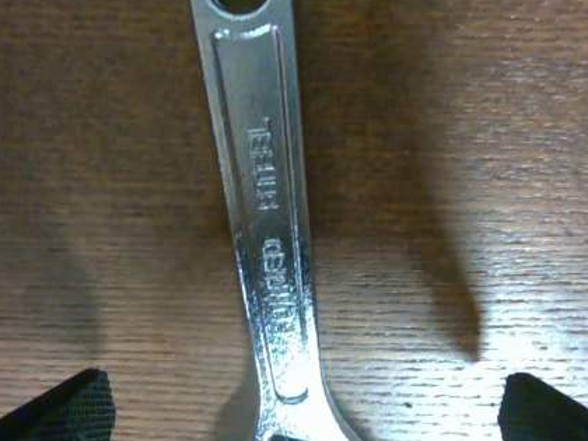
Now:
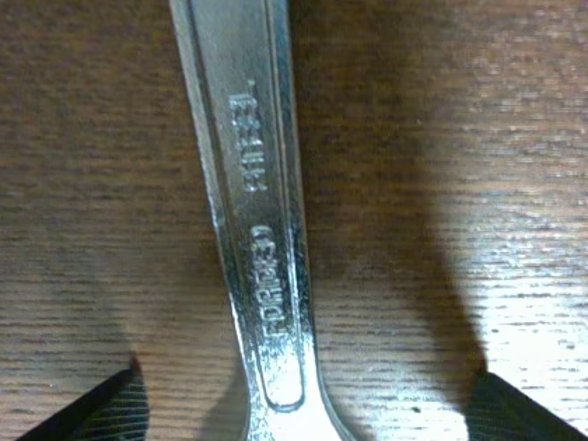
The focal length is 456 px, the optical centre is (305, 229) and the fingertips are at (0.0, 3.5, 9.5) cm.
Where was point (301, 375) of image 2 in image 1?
[306, 371]
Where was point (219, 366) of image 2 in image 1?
[232, 363]
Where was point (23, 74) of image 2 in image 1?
[73, 111]
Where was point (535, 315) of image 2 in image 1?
[511, 319]
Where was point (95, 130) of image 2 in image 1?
[132, 158]
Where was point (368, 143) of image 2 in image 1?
[364, 169]
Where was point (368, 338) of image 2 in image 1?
[365, 338]
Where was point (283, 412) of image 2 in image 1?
[289, 404]
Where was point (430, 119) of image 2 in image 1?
[416, 150]
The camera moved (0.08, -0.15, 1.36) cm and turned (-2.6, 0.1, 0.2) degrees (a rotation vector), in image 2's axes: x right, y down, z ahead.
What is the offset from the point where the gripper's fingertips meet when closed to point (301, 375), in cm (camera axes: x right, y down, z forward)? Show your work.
Match in image 1: (306, 371)
Lens distortion: small
With the camera's turn undone = (306, 371) rotated by (2.6, -0.1, -0.2) degrees = (306, 349)
Shift in y = 349 - 375 = -26 px
Pixels from centre = 349 - 229 = 120 px
Depth = (focal length * move down - pixels from centre * move ahead) / shift = (456 * (-0.15) - 120 * 1.36) / (-26) = (-68.4 - 163.2) / (-26) = -231.6 / (-26) = 8.9 cm
Right of the camera = (x - centre x) * depth / focal length = (301 - 305) * 8.9 / 456 = -0.1 cm
Down from the camera = (y - centre y) * depth / focal length = (375 - 229) * 8.9 / 456 = 2.8 cm
From the fingertips = (right, down, depth) - fingertips = (-0.1, 2.8, 8.9) - (0.0, 3.5, 9.5) = (-0.1, -0.7, -0.6) cm
Between the fingers? yes
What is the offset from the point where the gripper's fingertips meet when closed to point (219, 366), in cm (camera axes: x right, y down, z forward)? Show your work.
Match in image 1: (232, 363)
Lens distortion: small
With the camera's turn undone = (232, 363) rotated by (2.6, -0.1, -0.2) degrees = (233, 341)
Shift in y = 341 - 366 = -25 px
Pixels from centre = 341 - 229 = 112 px
Depth = (focal length * move down - pixels from centre * move ahead) / shift = (456 * (-0.15) - 112 * 1.36) / (-25) = (-68.4 - 152.32) / (-25) = -220.72 / (-25) = 8.8 cm
Right of the camera = (x - centre x) * depth / focal length = (219 - 305) * 8.8 / 456 = -1.7 cm
Down from the camera = (y - centre y) * depth / focal length = (366 - 229) * 8.8 / 456 = 2.6 cm
From the fingertips = (right, down, depth) - fingertips = (-1.7, 2.6, 8.8) - (0.0, 3.5, 9.5) = (-1.7, -0.9, -0.7) cm
Between the fingers? maybe
